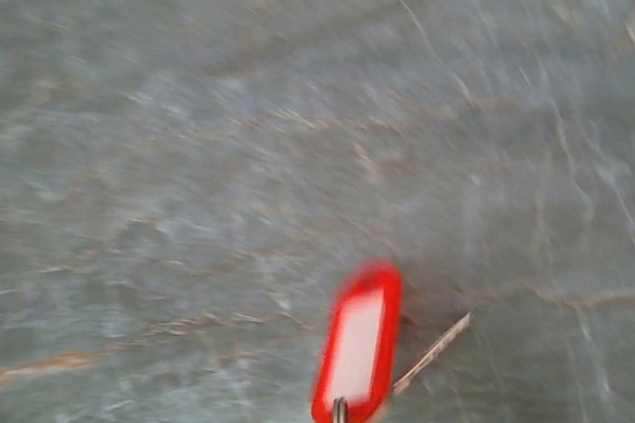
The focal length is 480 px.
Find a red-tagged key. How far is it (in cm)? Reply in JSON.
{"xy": [357, 365], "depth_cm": 11.9}
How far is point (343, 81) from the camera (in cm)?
14.1
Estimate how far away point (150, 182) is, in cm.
15.7
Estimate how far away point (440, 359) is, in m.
0.133
